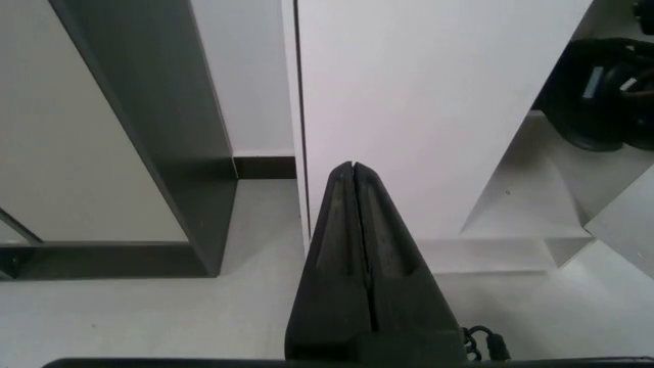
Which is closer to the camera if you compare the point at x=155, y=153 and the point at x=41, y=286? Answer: the point at x=155, y=153
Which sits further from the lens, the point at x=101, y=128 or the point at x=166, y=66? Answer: the point at x=166, y=66
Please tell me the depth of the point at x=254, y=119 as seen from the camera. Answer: approx. 59.9 cm
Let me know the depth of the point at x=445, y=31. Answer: approx. 24.6 cm
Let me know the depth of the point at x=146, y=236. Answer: approx. 45.5 cm
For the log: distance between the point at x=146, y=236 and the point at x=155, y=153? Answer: approx. 15.5 cm
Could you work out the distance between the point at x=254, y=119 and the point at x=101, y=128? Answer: approx. 30.8 cm
